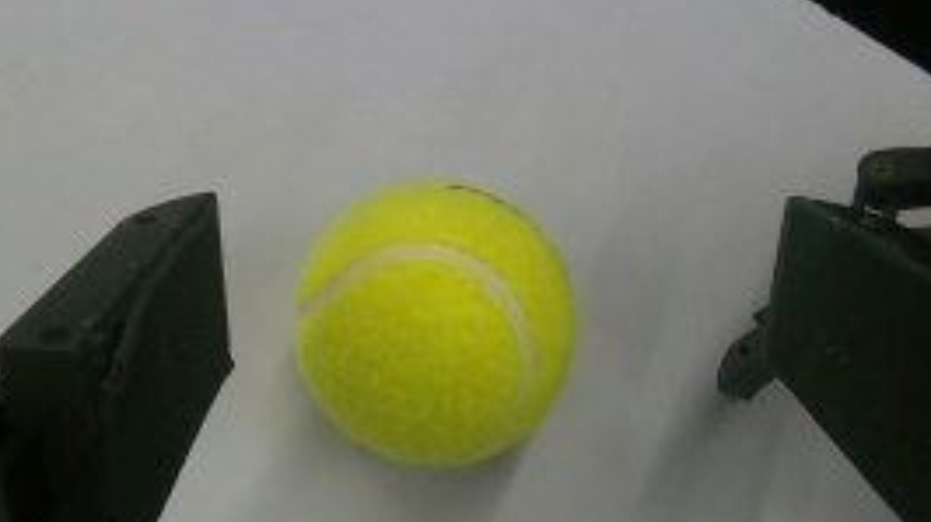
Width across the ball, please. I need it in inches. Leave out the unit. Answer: 2.4
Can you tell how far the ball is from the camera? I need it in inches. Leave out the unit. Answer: 6.1
